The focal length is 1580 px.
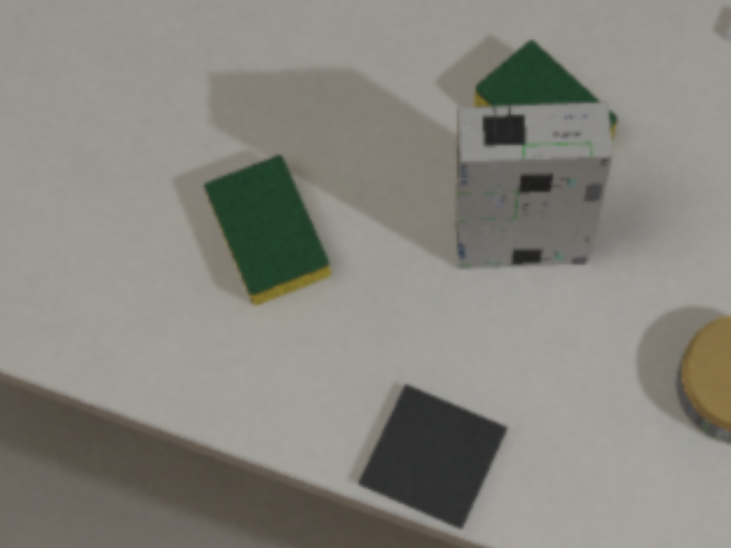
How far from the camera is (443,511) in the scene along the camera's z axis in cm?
104.2

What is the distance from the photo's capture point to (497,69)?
1140 mm

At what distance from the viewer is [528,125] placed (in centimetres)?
96.6

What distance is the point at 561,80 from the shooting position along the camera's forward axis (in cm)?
113.4

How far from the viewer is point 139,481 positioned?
70.86 inches

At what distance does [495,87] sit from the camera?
1134mm

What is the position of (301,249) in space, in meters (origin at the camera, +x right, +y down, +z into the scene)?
(-0.044, -0.017, 1.099)

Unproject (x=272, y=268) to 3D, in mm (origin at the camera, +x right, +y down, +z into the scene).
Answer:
(-63, -4, 1094)

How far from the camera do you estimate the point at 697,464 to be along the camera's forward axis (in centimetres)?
105.4

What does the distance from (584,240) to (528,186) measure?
99 millimetres

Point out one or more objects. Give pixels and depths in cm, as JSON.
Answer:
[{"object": "sponge", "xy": [268, 230], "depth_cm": 110.5}, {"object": "tile", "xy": [432, 455], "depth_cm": 105.7}, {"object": "box", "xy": [530, 183], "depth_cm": 98.9}]

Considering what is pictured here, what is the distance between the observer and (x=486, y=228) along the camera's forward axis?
3.448 ft
